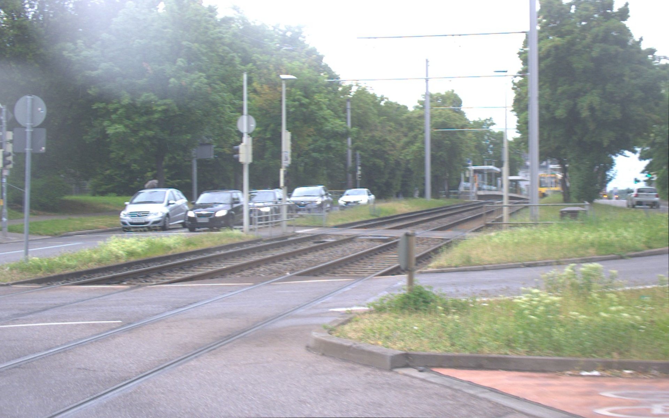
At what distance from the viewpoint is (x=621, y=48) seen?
50.7m

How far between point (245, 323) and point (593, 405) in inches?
258

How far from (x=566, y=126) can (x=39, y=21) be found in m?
25.0

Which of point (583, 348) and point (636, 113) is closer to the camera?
point (583, 348)

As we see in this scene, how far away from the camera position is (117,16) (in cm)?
5948

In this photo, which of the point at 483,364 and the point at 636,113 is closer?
the point at 483,364

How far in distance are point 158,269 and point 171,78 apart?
1251 inches

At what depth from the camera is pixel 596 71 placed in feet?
168

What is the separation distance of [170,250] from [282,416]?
1977 cm

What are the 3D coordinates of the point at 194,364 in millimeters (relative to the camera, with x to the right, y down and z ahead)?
(-1227, 1416, 10664)

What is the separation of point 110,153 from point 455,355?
49938 millimetres

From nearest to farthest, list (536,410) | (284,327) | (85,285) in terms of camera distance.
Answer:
(536,410) → (284,327) → (85,285)

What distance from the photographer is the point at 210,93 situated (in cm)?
5575

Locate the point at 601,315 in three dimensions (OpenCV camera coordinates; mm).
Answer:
(2461, 1004, 10908)

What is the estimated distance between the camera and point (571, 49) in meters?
51.4

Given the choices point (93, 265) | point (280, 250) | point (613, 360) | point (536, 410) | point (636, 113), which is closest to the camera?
point (536, 410)

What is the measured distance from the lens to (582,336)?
9.79 metres

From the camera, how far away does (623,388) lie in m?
8.78

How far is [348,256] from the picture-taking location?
30.4m

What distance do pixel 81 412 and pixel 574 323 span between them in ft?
13.1

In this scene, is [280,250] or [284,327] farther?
[280,250]

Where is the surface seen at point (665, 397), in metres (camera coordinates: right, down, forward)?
(2.35, 1.35, 8.43)

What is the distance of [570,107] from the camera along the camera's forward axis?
51857mm
